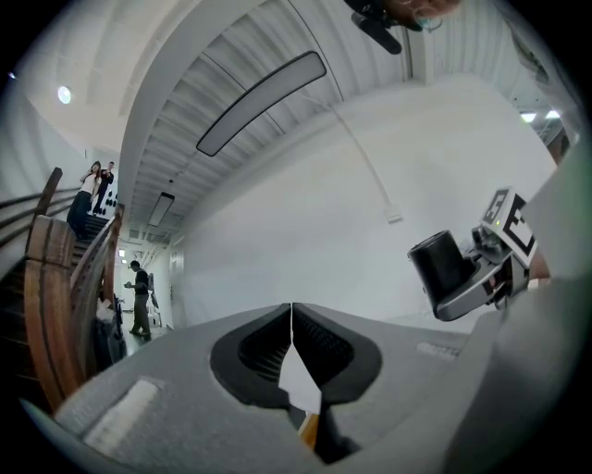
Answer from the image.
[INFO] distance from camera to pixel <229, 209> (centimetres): 161
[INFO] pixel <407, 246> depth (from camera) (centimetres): 67
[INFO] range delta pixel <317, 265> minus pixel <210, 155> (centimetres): -17
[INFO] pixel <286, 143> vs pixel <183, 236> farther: pixel <183, 236>
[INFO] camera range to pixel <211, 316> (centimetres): 147
